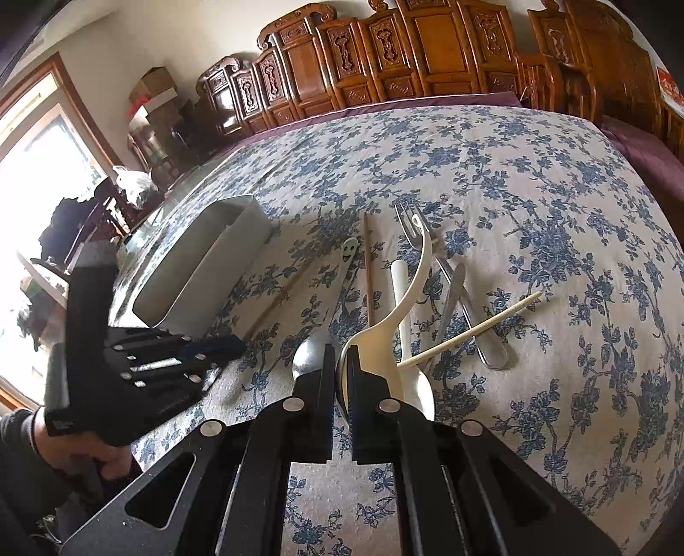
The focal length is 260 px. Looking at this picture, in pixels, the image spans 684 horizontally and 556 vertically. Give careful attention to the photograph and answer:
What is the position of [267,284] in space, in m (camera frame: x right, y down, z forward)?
(-0.078, -0.004, 0.275)

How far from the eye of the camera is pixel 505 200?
23.2 centimetres

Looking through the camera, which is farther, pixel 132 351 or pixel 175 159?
pixel 175 159

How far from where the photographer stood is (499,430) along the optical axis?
123 millimetres

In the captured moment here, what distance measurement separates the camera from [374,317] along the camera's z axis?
8.10 inches

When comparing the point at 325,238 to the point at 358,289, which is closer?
the point at 358,289

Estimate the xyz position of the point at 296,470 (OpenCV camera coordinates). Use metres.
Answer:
(-0.030, 0.125, 0.149)

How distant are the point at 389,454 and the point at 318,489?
11.7 centimetres

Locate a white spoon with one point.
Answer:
(412, 286)

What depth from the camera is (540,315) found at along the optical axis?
15.3 centimetres

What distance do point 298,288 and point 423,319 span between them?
0.124 m

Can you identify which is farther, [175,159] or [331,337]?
[175,159]

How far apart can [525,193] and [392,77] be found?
3.603 ft

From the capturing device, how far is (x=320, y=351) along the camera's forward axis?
0.192 m

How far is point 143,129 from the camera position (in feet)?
4.257

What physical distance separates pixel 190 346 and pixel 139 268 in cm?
45.5

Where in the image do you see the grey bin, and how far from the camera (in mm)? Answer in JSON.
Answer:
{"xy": [200, 277], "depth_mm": 250}

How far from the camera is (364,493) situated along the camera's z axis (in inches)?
5.02

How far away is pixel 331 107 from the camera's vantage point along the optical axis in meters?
1.143
